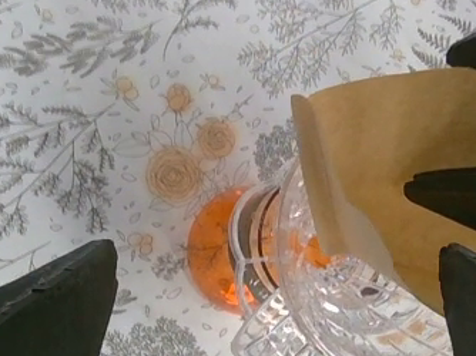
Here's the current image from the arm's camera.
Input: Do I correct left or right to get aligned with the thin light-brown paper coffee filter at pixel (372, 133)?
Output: Right
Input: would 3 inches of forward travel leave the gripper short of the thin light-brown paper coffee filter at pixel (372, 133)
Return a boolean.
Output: False
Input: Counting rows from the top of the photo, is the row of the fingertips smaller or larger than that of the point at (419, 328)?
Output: Smaller
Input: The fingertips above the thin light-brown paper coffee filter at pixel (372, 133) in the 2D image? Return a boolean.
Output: False
